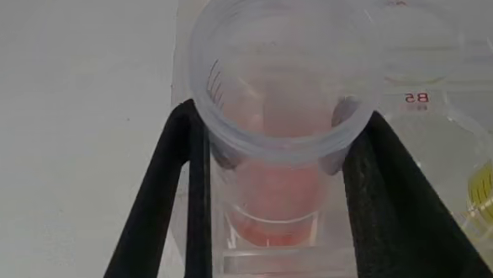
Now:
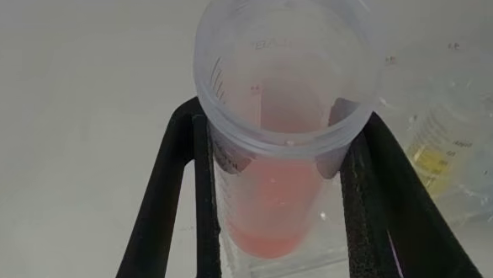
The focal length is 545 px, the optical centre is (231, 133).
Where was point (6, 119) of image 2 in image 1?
out of view
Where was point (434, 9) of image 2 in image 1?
out of view
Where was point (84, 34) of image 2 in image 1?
out of view
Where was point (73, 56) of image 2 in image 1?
out of view
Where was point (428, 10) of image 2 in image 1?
out of view
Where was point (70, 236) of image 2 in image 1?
out of view
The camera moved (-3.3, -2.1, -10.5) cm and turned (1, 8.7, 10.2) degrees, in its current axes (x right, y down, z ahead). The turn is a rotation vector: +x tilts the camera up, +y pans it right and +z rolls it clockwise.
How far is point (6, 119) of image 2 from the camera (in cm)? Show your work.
Same point in image 1: out of view, so can't triangulate
Depth by eye ≈ 34.7 cm
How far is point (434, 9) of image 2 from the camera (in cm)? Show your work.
Same point in image 1: out of view, so can't triangulate
Depth by eye ≈ 39.6 cm
